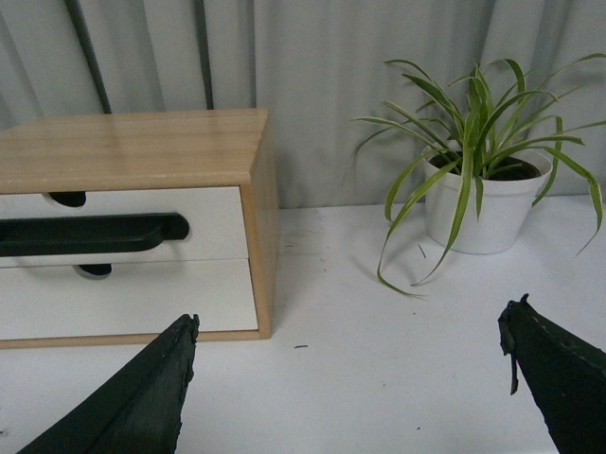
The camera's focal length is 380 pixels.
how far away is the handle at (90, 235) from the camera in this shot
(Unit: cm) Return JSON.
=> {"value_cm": 34.5}
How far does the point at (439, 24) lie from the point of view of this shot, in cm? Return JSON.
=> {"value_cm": 55.7}
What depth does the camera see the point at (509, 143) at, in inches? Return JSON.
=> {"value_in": 22.2}
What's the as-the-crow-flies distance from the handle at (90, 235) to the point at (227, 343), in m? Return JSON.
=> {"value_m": 0.193}
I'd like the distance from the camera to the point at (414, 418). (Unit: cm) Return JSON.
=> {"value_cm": 35.3}
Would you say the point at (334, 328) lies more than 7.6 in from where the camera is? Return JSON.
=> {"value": true}
